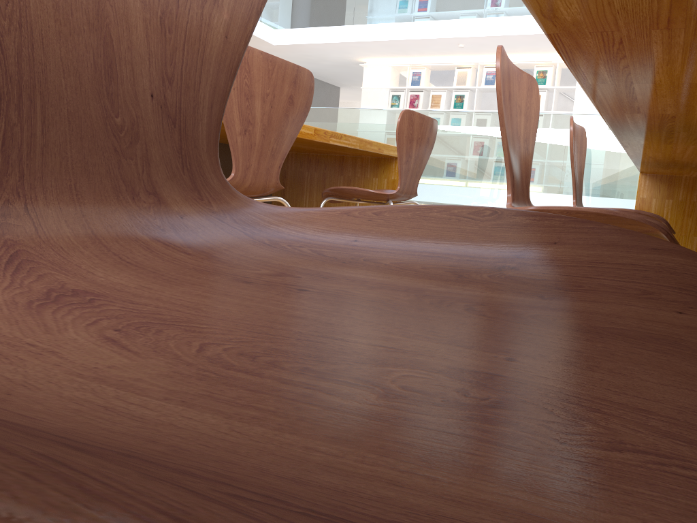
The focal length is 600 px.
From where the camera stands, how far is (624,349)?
182 millimetres

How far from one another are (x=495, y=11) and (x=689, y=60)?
7.54 meters

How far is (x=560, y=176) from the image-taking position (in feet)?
8.95

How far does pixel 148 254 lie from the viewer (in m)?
0.27

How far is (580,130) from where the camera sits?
221 centimetres

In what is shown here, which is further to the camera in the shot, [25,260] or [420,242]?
[420,242]

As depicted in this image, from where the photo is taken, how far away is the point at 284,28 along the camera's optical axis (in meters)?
8.80

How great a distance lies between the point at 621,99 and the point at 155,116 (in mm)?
721

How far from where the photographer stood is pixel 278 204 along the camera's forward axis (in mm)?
3218

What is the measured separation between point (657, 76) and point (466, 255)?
1.57 feet

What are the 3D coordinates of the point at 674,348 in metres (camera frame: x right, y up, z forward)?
(0.10, -0.03, 0.19)

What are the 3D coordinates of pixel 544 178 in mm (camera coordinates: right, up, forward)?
(894, 378, 2756)

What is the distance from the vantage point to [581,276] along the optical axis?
11.7 inches

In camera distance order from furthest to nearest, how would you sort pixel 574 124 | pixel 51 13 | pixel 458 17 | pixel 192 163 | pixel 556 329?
1. pixel 458 17
2. pixel 574 124
3. pixel 192 163
4. pixel 51 13
5. pixel 556 329

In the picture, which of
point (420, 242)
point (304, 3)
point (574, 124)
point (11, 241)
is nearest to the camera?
point (11, 241)

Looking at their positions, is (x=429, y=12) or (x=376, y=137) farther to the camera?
(x=429, y=12)

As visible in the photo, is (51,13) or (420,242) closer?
(51,13)

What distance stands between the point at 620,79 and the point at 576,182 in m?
1.46

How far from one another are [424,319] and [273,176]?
4.43 feet

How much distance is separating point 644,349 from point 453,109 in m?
9.03

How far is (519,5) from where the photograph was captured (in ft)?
23.8

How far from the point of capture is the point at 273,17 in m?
8.88

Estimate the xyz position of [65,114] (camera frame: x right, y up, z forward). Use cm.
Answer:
(-12, 6, 27)
